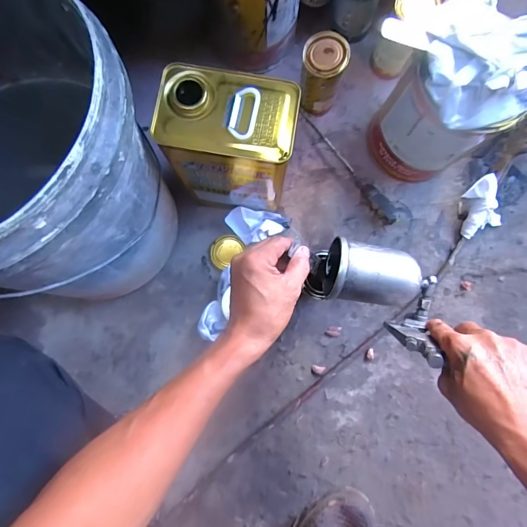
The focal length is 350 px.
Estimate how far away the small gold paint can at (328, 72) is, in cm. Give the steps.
Endpoints: (334, 32), (304, 111)
True size ≈ 14.8 cm
Size in pixels = √((334 − 304)² + (111 − 32)²) = 85 px
Depth = focal length × true size / size in pixels = 350 × 14.8 / 85 = 60.9 cm
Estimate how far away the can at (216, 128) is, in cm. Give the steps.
Endpoints: (150, 126), (293, 148)
True size ≈ 22.2 cm
Size in pixels = √((293 − 150)² + (148 − 126)²) = 145 px
Depth = focal length × true size / size in pixels = 350 × 22.2 / 145 = 53.6 cm
